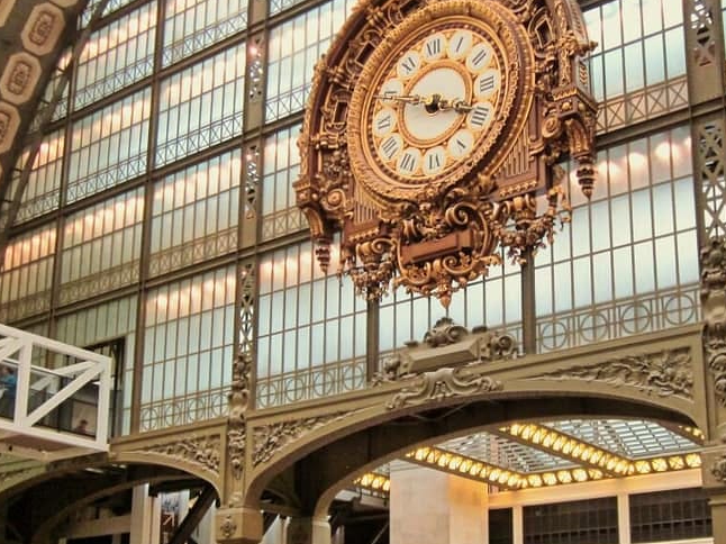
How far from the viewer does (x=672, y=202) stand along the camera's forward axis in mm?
23025

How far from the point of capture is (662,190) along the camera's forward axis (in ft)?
76.2

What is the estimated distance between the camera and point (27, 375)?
31.6m

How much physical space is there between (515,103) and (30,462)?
1836 centimetres

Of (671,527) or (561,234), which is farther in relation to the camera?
(671,527)

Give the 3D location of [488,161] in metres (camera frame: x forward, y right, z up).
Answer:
(25.42, 2.63, 2.32)

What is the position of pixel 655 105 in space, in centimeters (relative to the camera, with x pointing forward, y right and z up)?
(2371, 577, 329)

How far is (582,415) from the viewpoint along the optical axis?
24.9 meters

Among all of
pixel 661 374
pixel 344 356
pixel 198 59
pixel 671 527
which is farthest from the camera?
pixel 671 527

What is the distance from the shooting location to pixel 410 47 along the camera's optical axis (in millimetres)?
27888

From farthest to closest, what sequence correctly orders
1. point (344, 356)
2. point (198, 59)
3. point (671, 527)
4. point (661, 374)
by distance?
1. point (671, 527)
2. point (198, 59)
3. point (344, 356)
4. point (661, 374)

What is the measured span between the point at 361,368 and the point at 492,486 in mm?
22288

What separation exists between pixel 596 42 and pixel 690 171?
12.1 ft

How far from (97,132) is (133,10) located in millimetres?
3937

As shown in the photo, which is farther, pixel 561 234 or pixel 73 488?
pixel 73 488

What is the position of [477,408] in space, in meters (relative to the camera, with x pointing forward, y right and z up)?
(26.41, 2.49, -2.98)

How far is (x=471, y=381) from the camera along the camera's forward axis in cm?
2446

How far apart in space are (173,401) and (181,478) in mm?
4690

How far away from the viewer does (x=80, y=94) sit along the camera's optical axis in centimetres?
3890

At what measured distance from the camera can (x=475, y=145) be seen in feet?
84.2

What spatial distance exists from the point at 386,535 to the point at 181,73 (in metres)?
30.0

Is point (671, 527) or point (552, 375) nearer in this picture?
point (552, 375)

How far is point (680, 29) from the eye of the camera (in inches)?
939
